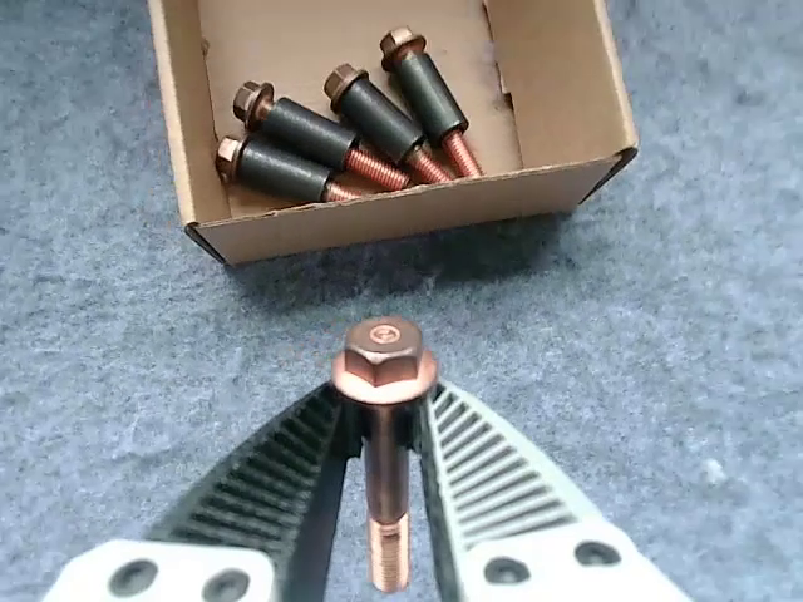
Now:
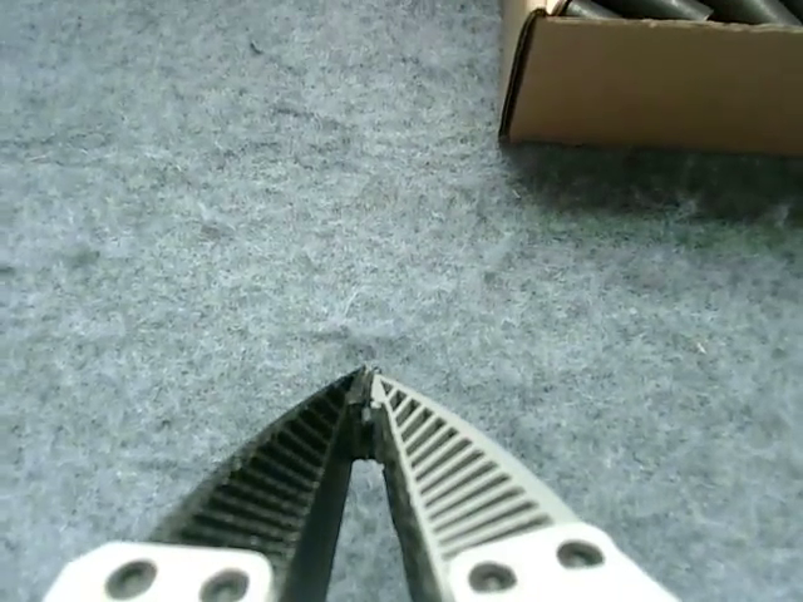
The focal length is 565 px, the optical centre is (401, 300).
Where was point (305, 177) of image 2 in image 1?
[74, 334]
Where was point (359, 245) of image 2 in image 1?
[131, 380]
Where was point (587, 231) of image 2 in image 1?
[300, 326]
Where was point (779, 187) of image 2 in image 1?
[430, 259]
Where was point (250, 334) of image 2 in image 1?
[63, 472]
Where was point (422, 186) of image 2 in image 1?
[170, 319]
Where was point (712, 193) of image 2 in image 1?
[385, 273]
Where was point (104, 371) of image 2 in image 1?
out of view
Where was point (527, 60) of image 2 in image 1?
[205, 239]
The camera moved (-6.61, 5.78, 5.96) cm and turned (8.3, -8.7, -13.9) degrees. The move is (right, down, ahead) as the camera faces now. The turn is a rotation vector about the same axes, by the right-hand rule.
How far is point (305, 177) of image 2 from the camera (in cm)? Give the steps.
Same point in image 1: (74, 334)
Lens distortion: small
Without the rotation = (74, 334) rotated by (-8.3, 8.7, 13.9) degrees = (169, 346)
Disparity in y = 346 - 177 = 169 px
Pixels from centre = 346 - 300 = 46 px
Depth = (focal length · move down - pixels from centre · move ahead) / disparity = (565 · 5.78 - 46 · 5.96) / 169 = (3265.7 - 274.16) / 169 = 2991.54 / 169 = 17.7 cm
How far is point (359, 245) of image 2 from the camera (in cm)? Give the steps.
Same point in image 1: (131, 380)
Lens distortion: small
Without the rotation = (131, 380) rotated by (-8.3, 8.7, 13.9) degrees = (204, 402)
Disparity in y = 402 - 245 = 157 px
Pixels from centre = 402 - 300 = 102 px
Depth = (focal length · move down - pixels from centre · move ahead) / disparity = (565 · 5.78 - 102 · 5.96) / 157 = (3265.7 - 607.92) / 157 = 2657.78 / 157 = 16.9 cm
